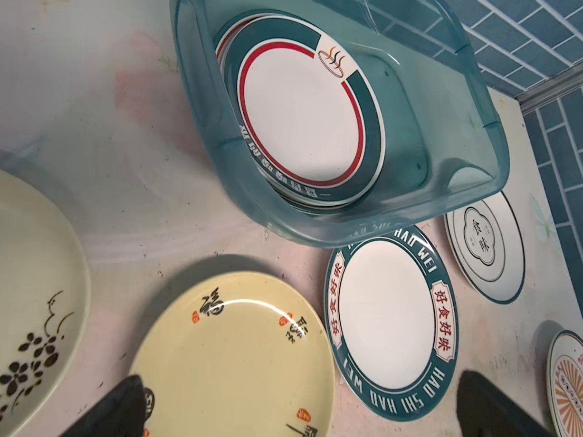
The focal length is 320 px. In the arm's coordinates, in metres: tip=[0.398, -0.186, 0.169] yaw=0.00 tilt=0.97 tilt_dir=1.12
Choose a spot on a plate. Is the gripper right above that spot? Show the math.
Plate: at (389, 296)
Where the gripper would land: (179, 350)
Offset right in the picture ≈ 0.206 m
Offset up in the picture ≈ 0.041 m
Picture right, in the arm's axes = (cos(yaw), sin(yaw)) = (cos(0.00), sin(0.00)) = (1.000, 0.000)
Picture up, in the arm's axes = (-sin(yaw), cos(yaw)) = (0.000, 1.000)
Move = offset right · picture right + offset up · picture up = 0.206 · (1.000, 0.000) + 0.041 · (0.000, 1.000) = (0.206, 0.041) m
Goal = tip + move = (0.398, -0.186) + (0.206, 0.041) = (0.604, -0.145) m
Length of the move = √(0.206² + 0.041²) = 0.210 m
Lined up (within 0.02 m)? 0.210 ≥ 0.02, so no
